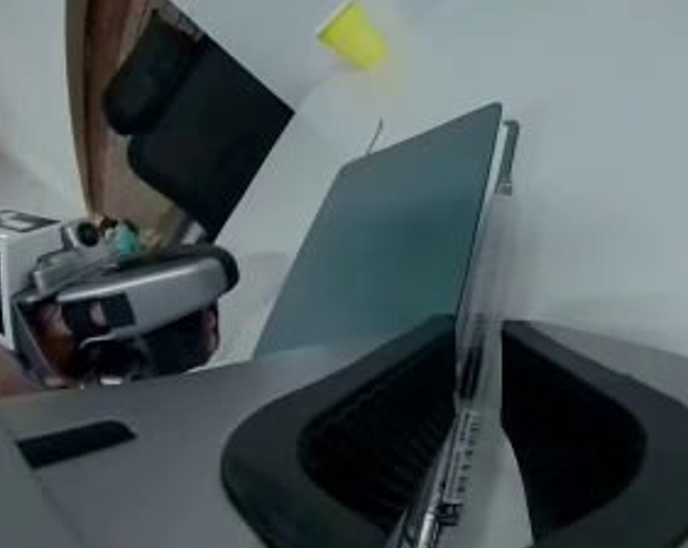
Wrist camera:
The spot at pixel 522,282 or the spot at pixel 588,299, farther from camera?
Answer:
the spot at pixel 522,282
The spot at pixel 243,299 or the spot at pixel 684,6, which one's closer?
Answer:
the spot at pixel 684,6
Please report how much more distance separates the camera from the spot at pixel 260,108 than from the spot at pixel 579,55. (in cm)
Answer:
around 70.1 cm
Guess how far the spot at pixel 662,111 is from the lens. (in cm)
Answer:
around 9.0 cm
